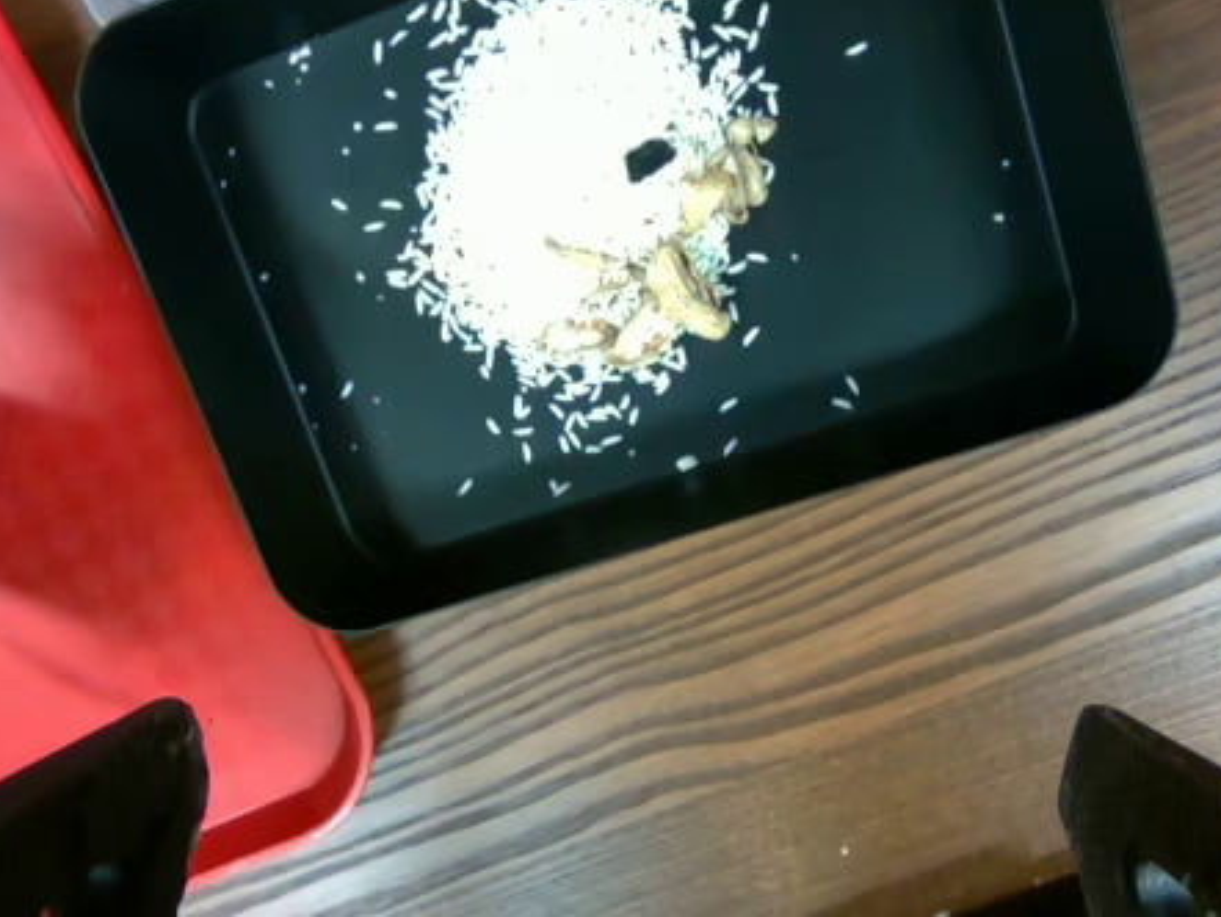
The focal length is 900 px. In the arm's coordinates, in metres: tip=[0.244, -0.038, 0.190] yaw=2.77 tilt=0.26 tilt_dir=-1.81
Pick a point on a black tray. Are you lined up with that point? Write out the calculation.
Black tray: at (962, 280)
Spot straight below the gripper: (658, 421)
Error right in the picture ≈ 0.094 m
Error up in the picture ≈ 0.046 m
Picture right, in the arm's axes = (cos(yaw), sin(yaw)) = (cos(2.77), sin(2.77)) = (-0.932, 0.363)
Picture up, in the arm's axes = (-sin(yaw), cos(yaw)) = (-0.363, -0.932)
Move = error right · picture right + error up · picture up = 0.094 · (-0.932, 0.363) + 0.046 · (-0.363, -0.932) = (-0.104, -0.009) m
Target = tip + move = (0.244, -0.038) + (-0.104, -0.009) = (0.140, -0.047) m
Length of the move = √((-0.104)² + (-0.009)²) = 0.104 m
Lined up (within 0.02 m)? 0.104 ≥ 0.02, so no
